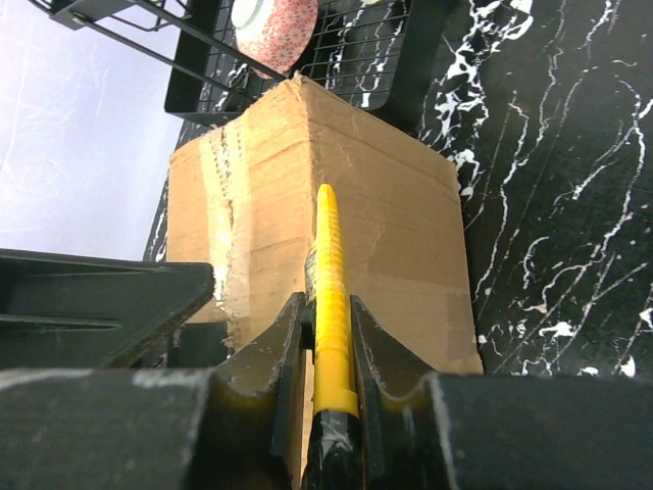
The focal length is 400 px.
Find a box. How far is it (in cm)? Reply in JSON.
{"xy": [246, 181], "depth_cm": 22.6}
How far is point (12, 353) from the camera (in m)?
0.136
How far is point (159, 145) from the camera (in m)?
0.723
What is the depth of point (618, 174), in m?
0.258
